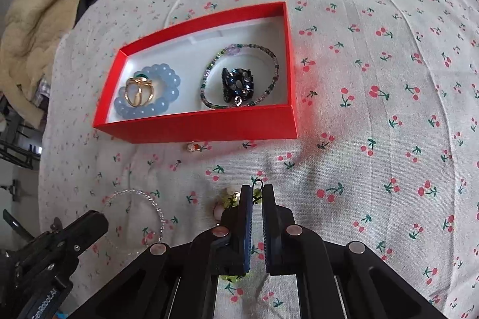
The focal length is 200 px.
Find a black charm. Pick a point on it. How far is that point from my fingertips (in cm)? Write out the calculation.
Where the fingertips would meet: at (259, 195), depth ≈ 12.9 cm
Black charm: at (239, 85), depth ≈ 12.7 cm
Forward = object depth − fingertip depth = 12.7 − 12.9 = -0.2 cm
Right of the fingertips ≈ -1.3 cm
Down from the fingertips ≈ -7.1 cm
Straight-line distance = √(forward² + right² + down²) = √((-0.2)² + (-1.3)² + (-7.1)²) = 7.2 cm
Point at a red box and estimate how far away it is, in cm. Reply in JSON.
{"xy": [260, 121], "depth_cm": 12.3}
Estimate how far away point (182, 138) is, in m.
0.17
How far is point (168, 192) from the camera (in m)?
0.17
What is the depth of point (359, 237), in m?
0.12
